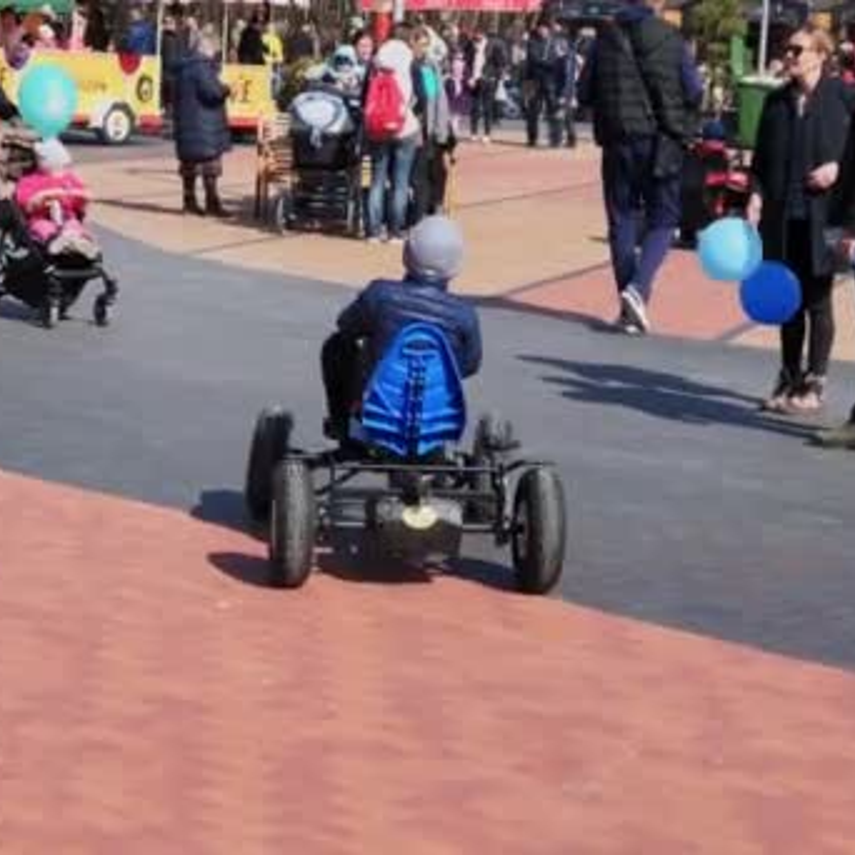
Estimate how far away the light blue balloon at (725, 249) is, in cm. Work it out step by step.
Endpoints: (696, 249), (762, 249)
Physical span: about 29.4 cm
Apparent span = 762 - 696 = 66 px
Focal length: about 2460 px
Distance = focal length * physical span / apparent span = 2460 * 29.4 / 66 = 1095.8 cm
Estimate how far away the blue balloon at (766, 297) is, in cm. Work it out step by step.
Endpoints: (770, 260), (770, 325)
Physical span: about 29.1 cm
Apparent span = 325 - 260 = 65 px
Distance = focal length * physical span / apparent span = 2460 * 29.1 / 65 = 1101.3 cm
